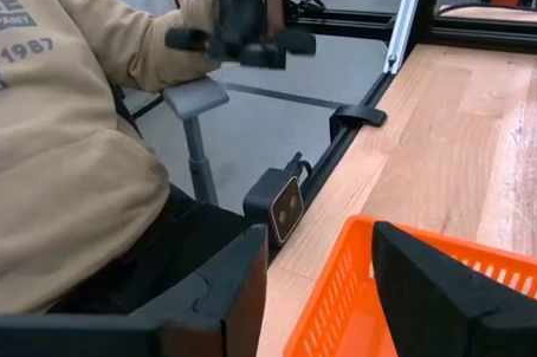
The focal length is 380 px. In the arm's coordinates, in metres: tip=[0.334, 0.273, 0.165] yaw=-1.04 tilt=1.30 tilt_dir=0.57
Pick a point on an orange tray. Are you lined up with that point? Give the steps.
Orange tray: at (340, 351)
Spot straight below the gripper: below the picture
Gap right in the picture ≈ 0.004 m
Gap up in the picture ≈ 0.051 m
Picture right, in the arm's axes = (cos(yaw), sin(yaw)) = (cos(-1.04), sin(-1.04)) = (0.506, -0.862)
Picture up, in the arm's axes = (-sin(yaw), cos(yaw)) = (0.862, 0.506)
Move = gap right × picture right + gap up × picture up = 0.004 × (0.506, -0.862) + 0.051 × (0.862, 0.506) = (0.046, 0.022) m
Target = tip + move = (0.334, 0.273) + (0.046, 0.022) = (0.380, 0.295) m
Length of the move = √(0.046² + 0.022²) = 0.051 m
Lined up (within 0.02 m)? 0.051 ≥ 0.02, so no
